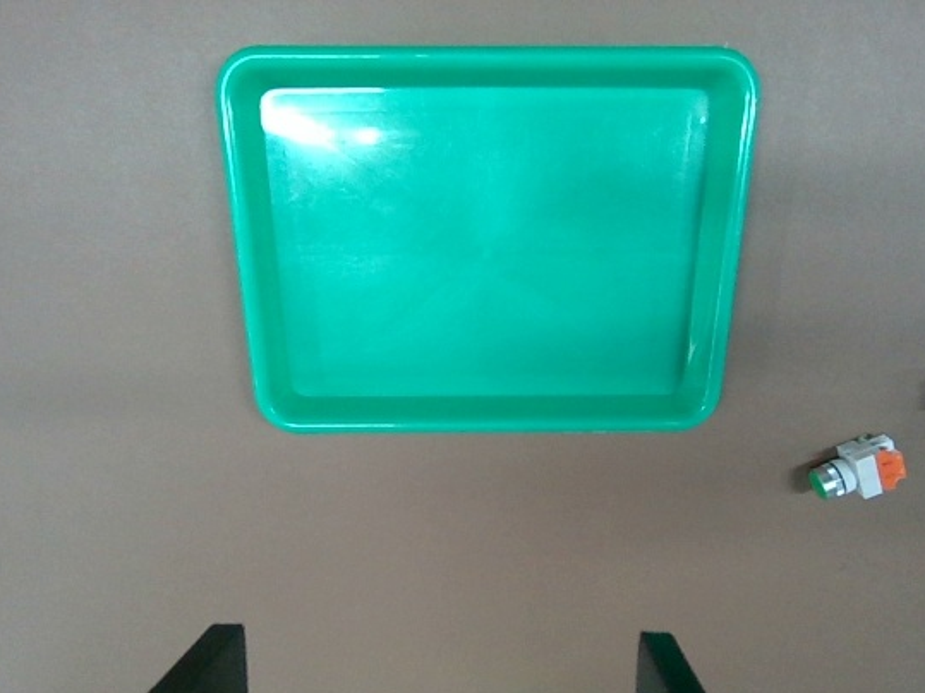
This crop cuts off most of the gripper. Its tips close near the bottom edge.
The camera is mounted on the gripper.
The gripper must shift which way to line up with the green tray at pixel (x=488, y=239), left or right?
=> right
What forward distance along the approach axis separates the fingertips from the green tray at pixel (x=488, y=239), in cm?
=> approx. 31.5 cm
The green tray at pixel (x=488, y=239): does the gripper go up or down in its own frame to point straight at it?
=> up
